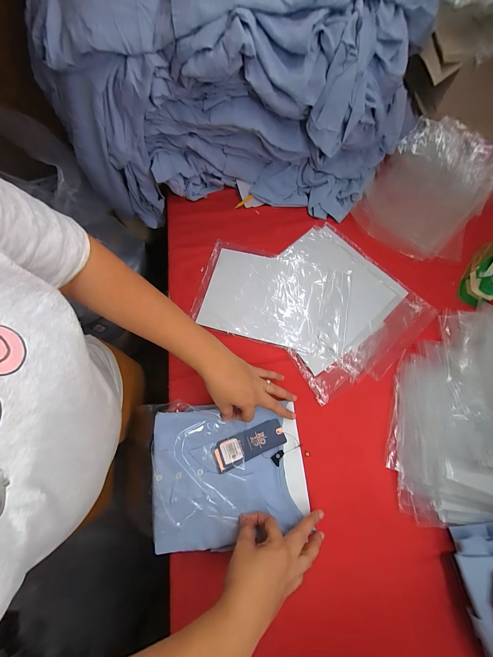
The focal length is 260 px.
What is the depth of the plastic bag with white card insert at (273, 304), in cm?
57.8
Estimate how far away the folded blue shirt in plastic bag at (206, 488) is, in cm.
44.3
